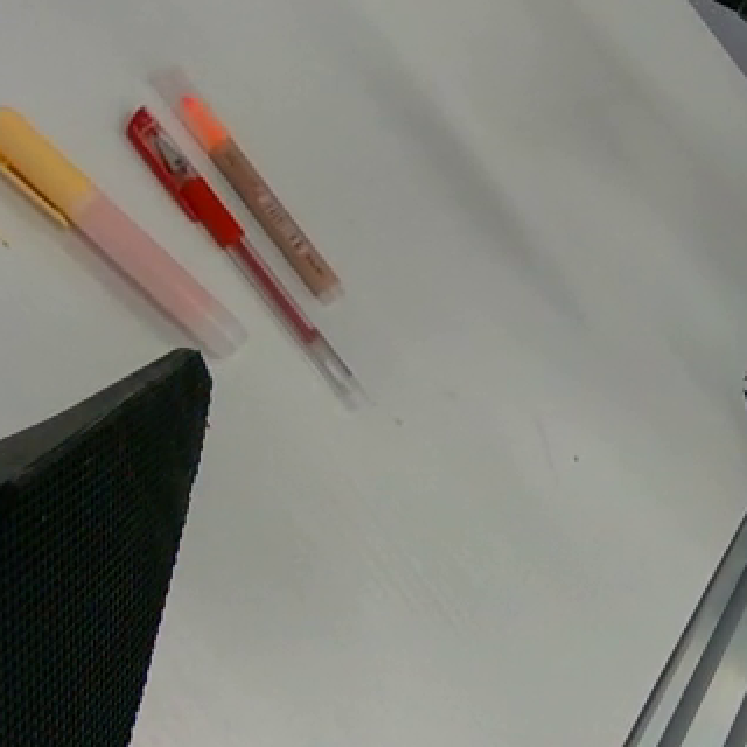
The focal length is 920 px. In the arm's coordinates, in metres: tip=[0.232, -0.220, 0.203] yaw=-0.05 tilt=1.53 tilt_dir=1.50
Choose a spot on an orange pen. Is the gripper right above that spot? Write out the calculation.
Orange pen: at (171, 82)
Going straight down, the gripper lands at: (115, 627)
Gap right in the image ~ -0.030 m, ignoring height (the point only appears right of the landing spot because of the viewpoint)
Gap up in the image ~ 0.215 m
Image right, in the arm's axes = (cos(yaw), sin(yaw)) = (cos(-0.05), sin(-0.05)) = (0.999, -0.050)
Image up, in the arm's axes = (-sin(yaw), cos(yaw)) = (0.050, 0.999)
Move = gap right * image right + gap up * image up = -0.030 * (0.999, -0.050) + 0.215 * (0.050, 0.999) = (-0.019, 0.216) m
Target = tip + move = (0.232, -0.220) + (-0.019, 0.216) = (0.213, -0.004) m
Distance to move = sqrt((-0.019)**2 + 0.216**2) = 0.217 m
Lined up (within 0.02 m)? 0.217 >= 0.02, so no
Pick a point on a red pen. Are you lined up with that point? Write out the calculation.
Red pen: at (166, 159)
Going straight down, the gripper lands at: (115, 627)
Gap right in the image ~ -0.024 m, ignoring height (the point only appears right of the landing spot because of the viewpoint)
Gap up in the image ~ 0.173 m
Image right, in the arm's axes = (cos(yaw), sin(yaw)) = (cos(-0.05), sin(-0.05)) = (0.999, -0.050)
Image up, in the arm's axes = (-sin(yaw), cos(yaw)) = (0.050, 0.999)
Move = gap right * image right + gap up * image up = -0.024 * (0.999, -0.050) + 0.173 * (0.050, 0.999) = (-0.015, 0.174) m
Target = tip + move = (0.232, -0.220) + (-0.015, 0.174) = (0.217, -0.046) m
Distance to move = sqrt((-0.015)**2 + 0.174**2) = 0.175 m
Lined up (within 0.02 m)? 0.175 >= 0.02, so no
